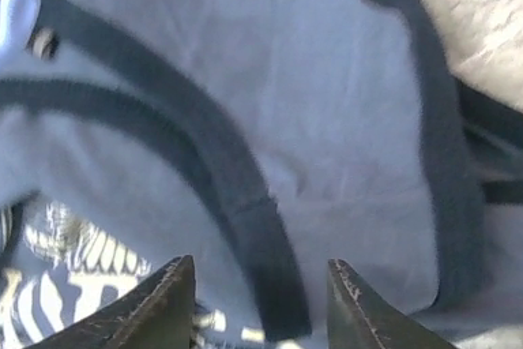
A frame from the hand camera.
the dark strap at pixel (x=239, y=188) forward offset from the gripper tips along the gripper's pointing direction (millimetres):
38
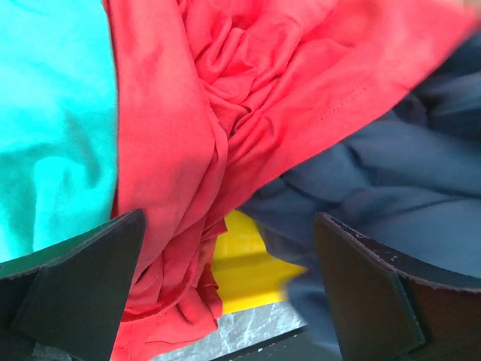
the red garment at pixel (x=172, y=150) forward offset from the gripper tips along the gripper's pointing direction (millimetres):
26
